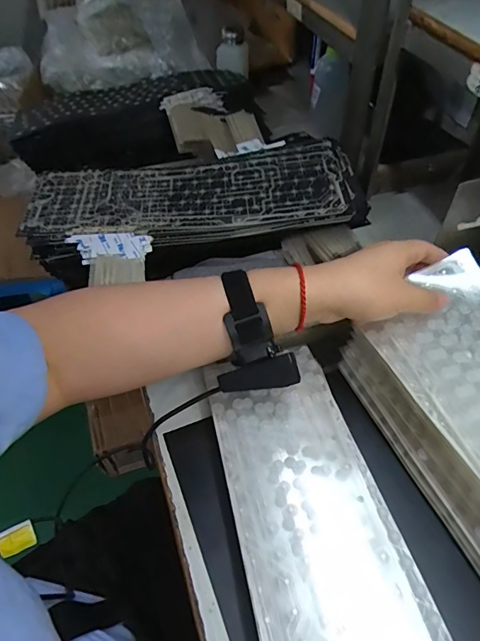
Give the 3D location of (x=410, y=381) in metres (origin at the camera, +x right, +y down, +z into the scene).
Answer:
(0.146, 0.052, 0.372)

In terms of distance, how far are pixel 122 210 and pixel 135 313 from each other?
8.43 inches

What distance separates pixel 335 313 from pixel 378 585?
21.1 centimetres

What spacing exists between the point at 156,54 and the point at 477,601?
0.926 meters

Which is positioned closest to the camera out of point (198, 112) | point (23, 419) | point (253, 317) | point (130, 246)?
point (23, 419)

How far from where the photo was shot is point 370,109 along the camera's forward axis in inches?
24.73

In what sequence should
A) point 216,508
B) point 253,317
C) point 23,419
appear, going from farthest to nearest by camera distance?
point 216,508
point 253,317
point 23,419

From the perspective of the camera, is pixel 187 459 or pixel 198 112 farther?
pixel 198 112

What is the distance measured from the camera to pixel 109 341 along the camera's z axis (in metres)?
0.346

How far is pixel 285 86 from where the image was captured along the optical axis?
1039mm

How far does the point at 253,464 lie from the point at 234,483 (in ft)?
0.079

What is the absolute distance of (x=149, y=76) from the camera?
0.814 m

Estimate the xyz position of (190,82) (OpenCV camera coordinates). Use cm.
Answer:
(-8.8, -42.0, 76.7)

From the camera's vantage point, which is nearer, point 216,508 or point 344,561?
point 344,561

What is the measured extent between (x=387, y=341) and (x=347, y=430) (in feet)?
0.301

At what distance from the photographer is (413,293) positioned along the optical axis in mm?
372

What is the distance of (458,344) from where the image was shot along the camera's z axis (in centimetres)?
39.0

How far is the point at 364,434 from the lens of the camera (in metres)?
0.432

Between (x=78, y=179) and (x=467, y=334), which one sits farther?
(x=78, y=179)

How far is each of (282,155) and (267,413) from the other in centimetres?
34.1

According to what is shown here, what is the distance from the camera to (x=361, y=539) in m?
0.343

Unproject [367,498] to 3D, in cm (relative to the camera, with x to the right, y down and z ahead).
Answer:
(10.8, 15.0, 36.6)

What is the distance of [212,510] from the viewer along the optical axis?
39.5cm
